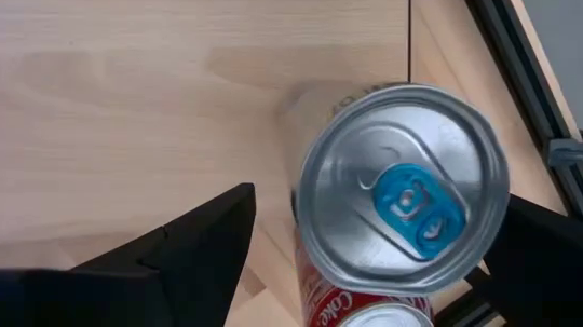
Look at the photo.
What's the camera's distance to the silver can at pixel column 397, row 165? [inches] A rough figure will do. 3 in
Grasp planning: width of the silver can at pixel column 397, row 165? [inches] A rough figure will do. 2 in
